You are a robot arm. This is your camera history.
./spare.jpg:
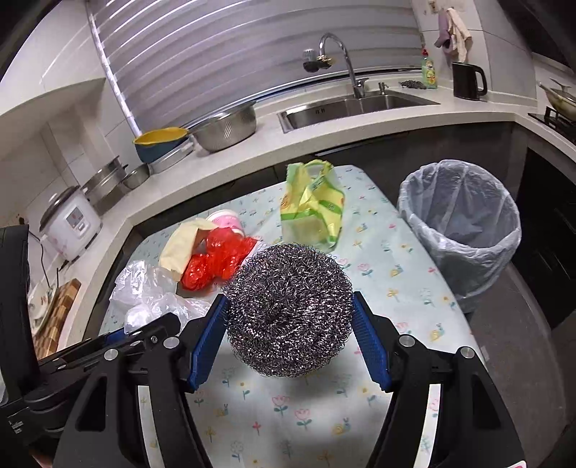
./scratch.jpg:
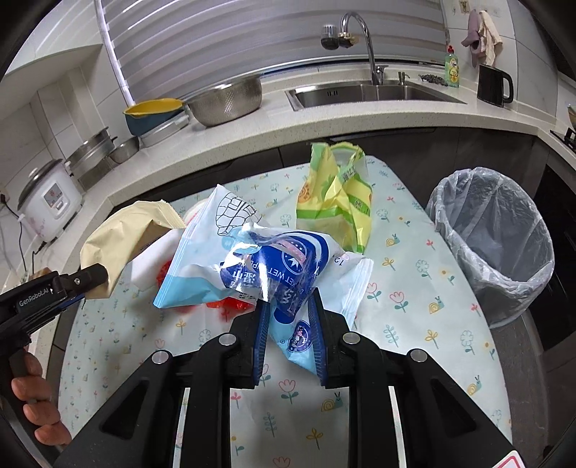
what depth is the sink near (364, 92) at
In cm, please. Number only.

74.3

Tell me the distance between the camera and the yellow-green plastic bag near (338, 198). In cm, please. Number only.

21.1

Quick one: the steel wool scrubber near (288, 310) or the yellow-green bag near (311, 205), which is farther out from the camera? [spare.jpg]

yellow-green bag

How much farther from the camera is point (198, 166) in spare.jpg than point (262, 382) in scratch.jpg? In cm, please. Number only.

47.8

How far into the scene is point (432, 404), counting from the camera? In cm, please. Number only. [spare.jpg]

13.6

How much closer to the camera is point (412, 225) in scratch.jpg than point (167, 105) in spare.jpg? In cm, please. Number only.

60.5

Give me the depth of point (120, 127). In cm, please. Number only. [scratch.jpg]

78.5

